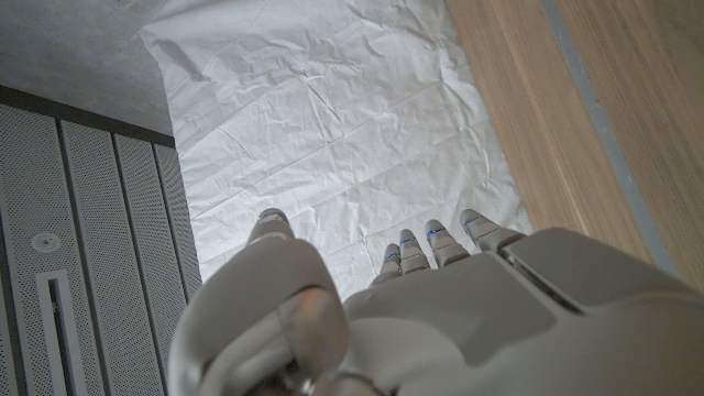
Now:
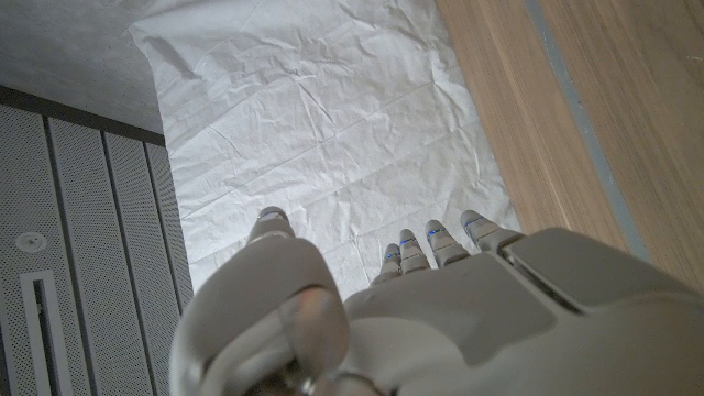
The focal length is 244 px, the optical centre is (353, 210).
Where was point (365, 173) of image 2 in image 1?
[374, 173]
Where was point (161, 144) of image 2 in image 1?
[170, 146]
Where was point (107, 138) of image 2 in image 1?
[117, 140]
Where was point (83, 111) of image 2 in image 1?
[93, 114]
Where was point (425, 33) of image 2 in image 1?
[433, 32]
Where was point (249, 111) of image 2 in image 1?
[257, 112]
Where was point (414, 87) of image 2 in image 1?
[422, 86]
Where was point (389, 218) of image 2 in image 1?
[398, 218]
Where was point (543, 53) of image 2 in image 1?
[559, 51]
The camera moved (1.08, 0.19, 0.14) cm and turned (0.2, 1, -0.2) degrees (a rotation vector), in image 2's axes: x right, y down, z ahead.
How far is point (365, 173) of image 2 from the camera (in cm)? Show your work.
Same point in image 1: (374, 173)
Lens distortion: small
Without the rotation = (374, 173) rotated by (-0.2, -1, 0.2) degrees = (370, 174)
Parallax in x = 370 - 365 = 5 px, too small to triangulate
Estimated depth ≈ 57.4 cm
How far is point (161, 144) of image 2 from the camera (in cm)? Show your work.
Same point in image 1: (170, 146)
Lens distortion: small
Without the rotation = (170, 146) rotated by (-0.2, -1, 0.2) degrees = (164, 145)
Parallax in x = 164 - 161 = 3 px, too small to triangulate
Estimated depth ≈ 156.2 cm
